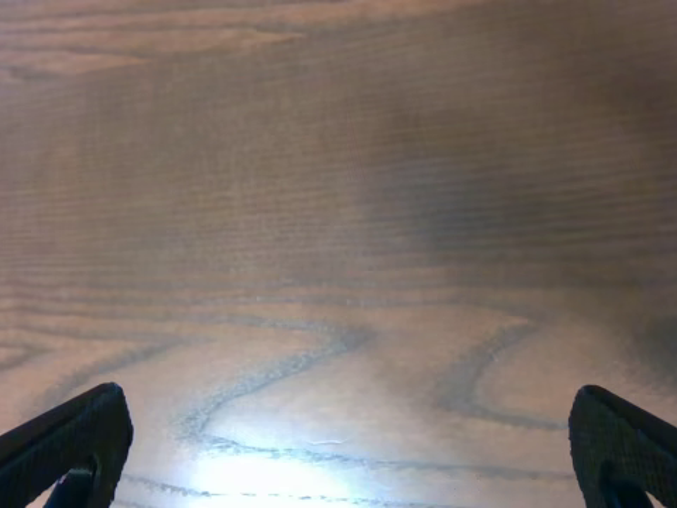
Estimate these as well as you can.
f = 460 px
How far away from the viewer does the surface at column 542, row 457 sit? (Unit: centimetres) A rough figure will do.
roughly 21cm
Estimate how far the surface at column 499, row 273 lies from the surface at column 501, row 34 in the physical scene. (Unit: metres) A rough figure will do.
roughly 0.13m
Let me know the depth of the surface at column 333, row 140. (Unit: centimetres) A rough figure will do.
roughly 26cm
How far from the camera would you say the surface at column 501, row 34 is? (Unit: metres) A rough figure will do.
roughly 0.25m
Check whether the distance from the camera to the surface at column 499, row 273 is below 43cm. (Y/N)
Y
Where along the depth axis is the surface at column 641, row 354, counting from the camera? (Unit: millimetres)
roughly 213mm
